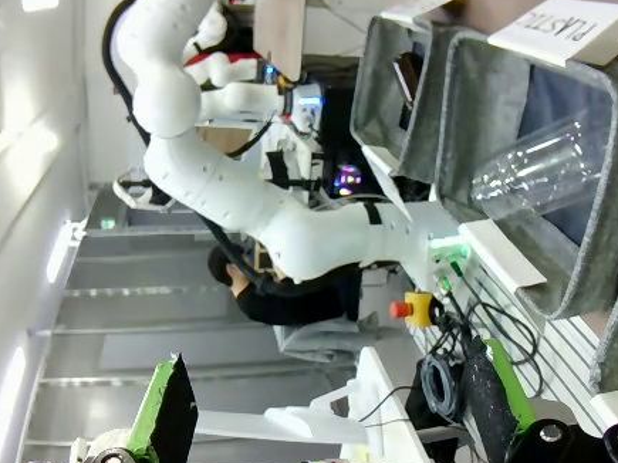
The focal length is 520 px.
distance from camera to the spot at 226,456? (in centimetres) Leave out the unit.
299.3
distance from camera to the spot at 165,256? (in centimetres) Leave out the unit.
533.3
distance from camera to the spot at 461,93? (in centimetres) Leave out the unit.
55.0
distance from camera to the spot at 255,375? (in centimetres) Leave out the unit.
396.8
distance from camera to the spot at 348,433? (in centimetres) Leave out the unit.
99.5
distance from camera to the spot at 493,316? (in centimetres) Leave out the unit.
85.2
